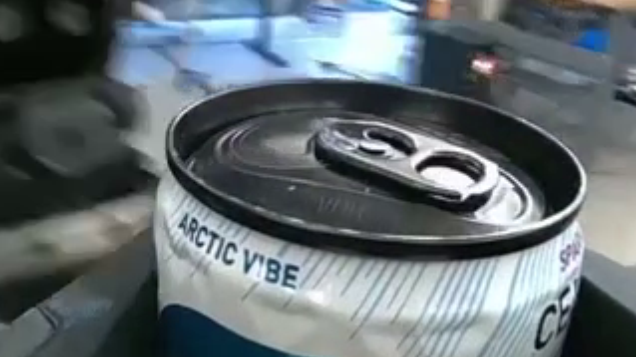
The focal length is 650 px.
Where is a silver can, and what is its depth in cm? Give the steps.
Position in the image: (371, 202)
Edge pixels: (160, 297), (575, 297)
Apparent size = 575 - 160 = 415 px
Physical size ≈ 5.0 cm
Depth = focal length * physical size / apparent size = 650 * 5.0 / 415 = 7.8 cm
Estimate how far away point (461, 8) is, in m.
3.735
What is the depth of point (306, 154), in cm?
8.9
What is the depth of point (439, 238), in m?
0.068
